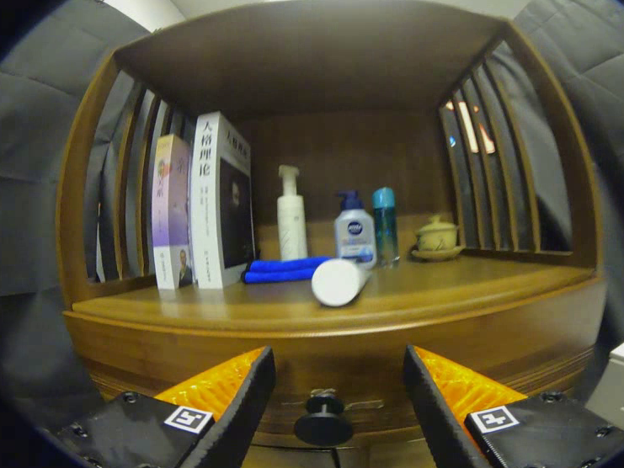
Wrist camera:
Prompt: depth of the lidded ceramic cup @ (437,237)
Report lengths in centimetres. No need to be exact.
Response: 42cm

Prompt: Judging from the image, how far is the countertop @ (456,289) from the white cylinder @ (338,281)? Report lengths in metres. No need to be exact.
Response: 0.11m

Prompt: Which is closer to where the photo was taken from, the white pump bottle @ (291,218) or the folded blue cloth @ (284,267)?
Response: The folded blue cloth

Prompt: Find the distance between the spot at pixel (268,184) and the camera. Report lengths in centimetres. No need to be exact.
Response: 54cm

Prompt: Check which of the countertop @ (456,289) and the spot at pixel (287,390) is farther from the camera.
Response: The countertop @ (456,289)

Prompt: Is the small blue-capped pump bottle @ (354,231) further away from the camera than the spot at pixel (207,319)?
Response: Yep

